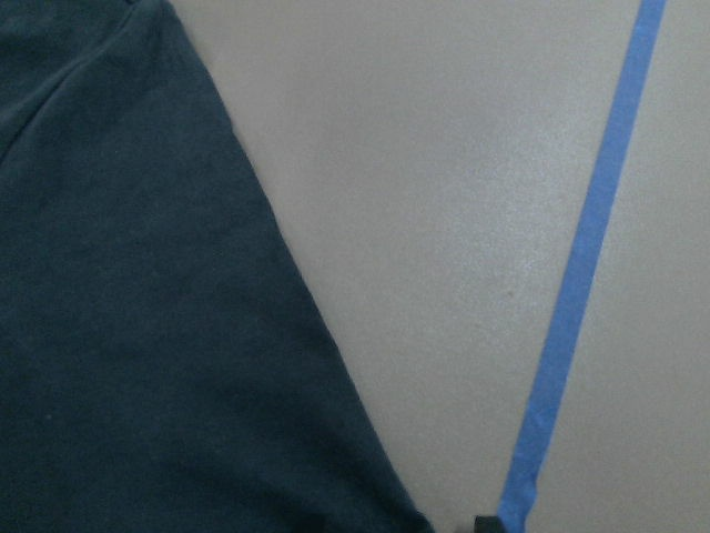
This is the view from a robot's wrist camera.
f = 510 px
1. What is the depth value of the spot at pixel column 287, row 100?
0.208 m
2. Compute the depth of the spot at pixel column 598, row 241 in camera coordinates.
0.185 m
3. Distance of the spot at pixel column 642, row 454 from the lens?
0.161 m
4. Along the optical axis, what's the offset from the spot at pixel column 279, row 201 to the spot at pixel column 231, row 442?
-0.031 m
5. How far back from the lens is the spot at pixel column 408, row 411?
0.167 m
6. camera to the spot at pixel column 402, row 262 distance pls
0.184 m
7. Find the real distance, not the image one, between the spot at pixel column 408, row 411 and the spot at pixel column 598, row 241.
0.092 m
